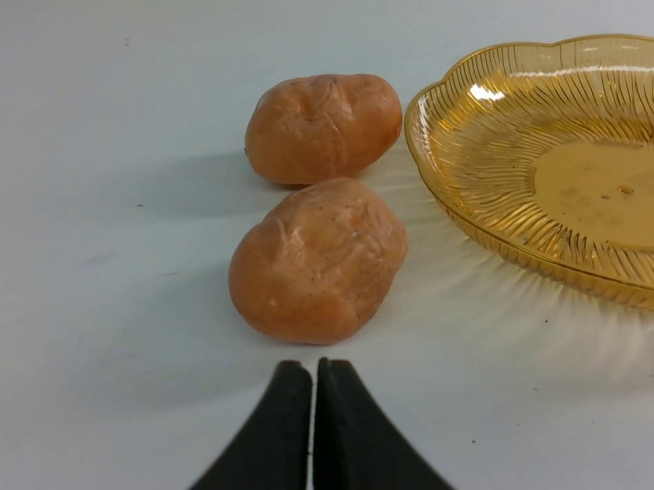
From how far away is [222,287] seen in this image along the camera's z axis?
312mm

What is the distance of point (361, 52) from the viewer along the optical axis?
1.713ft

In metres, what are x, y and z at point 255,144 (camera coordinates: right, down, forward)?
(-0.040, -0.056, 0.341)

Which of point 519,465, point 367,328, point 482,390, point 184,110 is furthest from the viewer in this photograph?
point 184,110

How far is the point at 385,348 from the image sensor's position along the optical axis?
0.28 m

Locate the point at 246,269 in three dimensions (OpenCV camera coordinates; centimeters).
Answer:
(-3.3, 1.0, 24.9)

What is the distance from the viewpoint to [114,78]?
1.626 feet

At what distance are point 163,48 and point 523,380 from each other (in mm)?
422

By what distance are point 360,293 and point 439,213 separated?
0.12 metres

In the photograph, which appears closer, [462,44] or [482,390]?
[482,390]

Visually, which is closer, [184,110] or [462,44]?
[184,110]

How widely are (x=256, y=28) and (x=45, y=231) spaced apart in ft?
1.00

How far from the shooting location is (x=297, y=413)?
0.09m

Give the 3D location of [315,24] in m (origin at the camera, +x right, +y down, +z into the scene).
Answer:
(-0.011, -0.204, 0.572)

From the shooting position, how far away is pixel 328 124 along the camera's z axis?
0.33 meters

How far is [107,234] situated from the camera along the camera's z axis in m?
0.35

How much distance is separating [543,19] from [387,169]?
285mm

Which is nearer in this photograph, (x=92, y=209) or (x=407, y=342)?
(x=407, y=342)

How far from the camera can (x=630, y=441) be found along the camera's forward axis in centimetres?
24.5

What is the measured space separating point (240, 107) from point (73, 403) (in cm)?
26.2

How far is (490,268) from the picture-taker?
1.040 ft

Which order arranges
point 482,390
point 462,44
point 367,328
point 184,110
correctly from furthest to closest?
1. point 462,44
2. point 184,110
3. point 367,328
4. point 482,390
